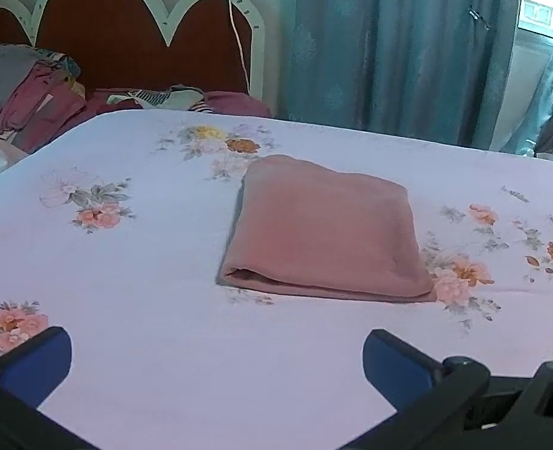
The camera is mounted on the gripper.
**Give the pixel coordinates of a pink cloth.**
x=325, y=232

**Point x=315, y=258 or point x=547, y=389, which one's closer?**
point x=547, y=389

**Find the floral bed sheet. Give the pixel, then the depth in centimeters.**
x=139, y=299, 43.3 centimetres

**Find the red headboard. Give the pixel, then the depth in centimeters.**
x=134, y=28, 166.5 centimetres

